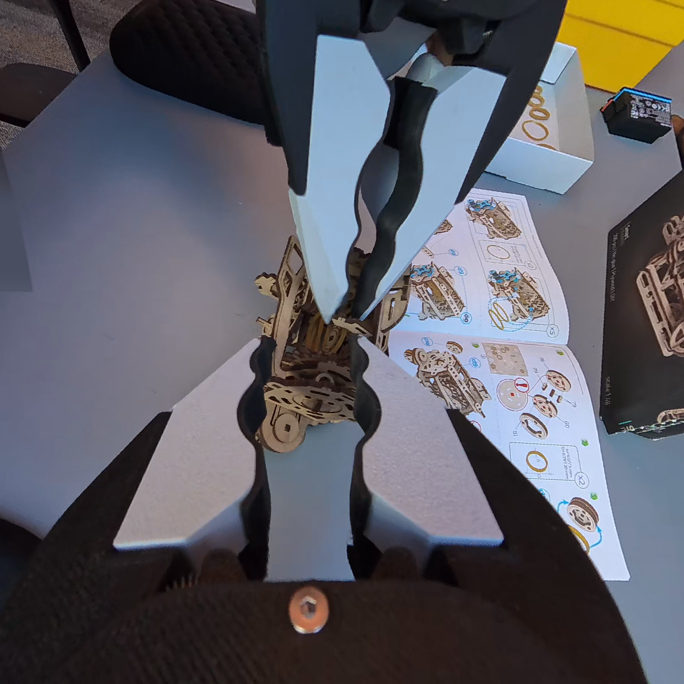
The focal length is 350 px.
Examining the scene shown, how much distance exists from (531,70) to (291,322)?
12.3cm

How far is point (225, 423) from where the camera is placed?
8.6 centimetres

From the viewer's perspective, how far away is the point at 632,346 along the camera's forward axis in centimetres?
25.7

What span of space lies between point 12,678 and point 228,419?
0.056 m

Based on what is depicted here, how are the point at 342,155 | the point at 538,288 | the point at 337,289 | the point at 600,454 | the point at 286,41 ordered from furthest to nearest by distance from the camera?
the point at 538,288 > the point at 600,454 > the point at 337,289 > the point at 342,155 > the point at 286,41

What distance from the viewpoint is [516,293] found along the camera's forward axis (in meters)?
0.279

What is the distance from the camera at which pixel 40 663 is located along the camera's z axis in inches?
1.61

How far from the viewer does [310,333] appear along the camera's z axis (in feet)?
0.558

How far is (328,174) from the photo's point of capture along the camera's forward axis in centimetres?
12.0

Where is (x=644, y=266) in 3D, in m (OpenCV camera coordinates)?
(0.220, -0.053, 0.281)

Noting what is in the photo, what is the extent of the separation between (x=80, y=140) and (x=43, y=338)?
0.568ft

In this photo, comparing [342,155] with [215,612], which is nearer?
[215,612]

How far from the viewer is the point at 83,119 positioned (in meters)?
0.277

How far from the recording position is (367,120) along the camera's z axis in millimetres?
115

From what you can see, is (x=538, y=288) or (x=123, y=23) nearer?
(x=538, y=288)

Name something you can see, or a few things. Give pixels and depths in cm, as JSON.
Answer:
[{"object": "black kit box", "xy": [669, 313], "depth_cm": 24.0}, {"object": "black padded chair", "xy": [188, 46], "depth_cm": 31.1}, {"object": "grey table", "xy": [125, 224], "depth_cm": 24.2}, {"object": "white box", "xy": [544, 135], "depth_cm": 39.4}, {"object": "open instruction booklet", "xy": [504, 358], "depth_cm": 25.5}]

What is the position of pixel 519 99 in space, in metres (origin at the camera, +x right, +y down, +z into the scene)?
(0.059, -0.081, 0.130)

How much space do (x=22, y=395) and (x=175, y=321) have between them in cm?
9.2
